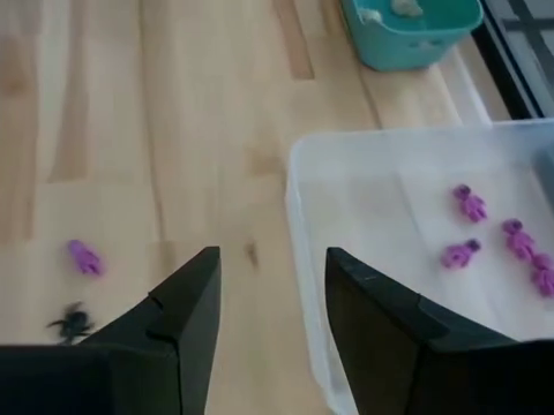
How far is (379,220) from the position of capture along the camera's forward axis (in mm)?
327

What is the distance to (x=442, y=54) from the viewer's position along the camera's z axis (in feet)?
1.23

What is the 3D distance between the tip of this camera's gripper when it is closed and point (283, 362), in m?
0.19

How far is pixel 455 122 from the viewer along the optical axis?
0.38 meters

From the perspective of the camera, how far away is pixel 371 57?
1.221 ft

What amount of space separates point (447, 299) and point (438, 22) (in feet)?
0.91

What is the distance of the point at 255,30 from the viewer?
38.5 centimetres

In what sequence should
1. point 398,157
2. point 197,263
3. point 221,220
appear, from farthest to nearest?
point 398,157 > point 221,220 > point 197,263

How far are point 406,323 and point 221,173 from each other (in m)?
0.27

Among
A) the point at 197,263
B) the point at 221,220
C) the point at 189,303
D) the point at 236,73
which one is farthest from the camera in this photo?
the point at 236,73

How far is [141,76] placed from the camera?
347 mm

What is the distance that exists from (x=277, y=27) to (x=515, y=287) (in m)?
0.33

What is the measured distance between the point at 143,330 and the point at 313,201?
27.3 cm

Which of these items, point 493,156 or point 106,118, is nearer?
point 106,118

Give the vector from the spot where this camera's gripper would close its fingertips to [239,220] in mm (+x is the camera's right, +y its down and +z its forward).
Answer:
(-32, -7, 201)

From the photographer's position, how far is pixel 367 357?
0.08m

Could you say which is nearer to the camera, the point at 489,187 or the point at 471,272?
the point at 471,272

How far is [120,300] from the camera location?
0.901 feet

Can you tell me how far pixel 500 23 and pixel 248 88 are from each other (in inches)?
10.99

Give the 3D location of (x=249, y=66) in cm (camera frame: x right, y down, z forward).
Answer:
(-2.7, -13.9, 36.8)

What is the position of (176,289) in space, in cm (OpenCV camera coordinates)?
(-2.1, 1.7, 7.5)

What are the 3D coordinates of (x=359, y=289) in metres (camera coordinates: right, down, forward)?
(0.018, 0.018, 0.084)

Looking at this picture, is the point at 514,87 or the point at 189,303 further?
the point at 514,87

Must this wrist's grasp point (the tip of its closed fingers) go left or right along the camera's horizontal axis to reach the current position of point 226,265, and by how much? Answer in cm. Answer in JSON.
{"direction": "left", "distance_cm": 4.1}

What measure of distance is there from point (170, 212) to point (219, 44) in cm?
18.4

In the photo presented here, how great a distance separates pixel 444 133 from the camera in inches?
11.64

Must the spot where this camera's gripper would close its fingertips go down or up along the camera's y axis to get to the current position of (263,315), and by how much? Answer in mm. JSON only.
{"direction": "down", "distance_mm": 64}
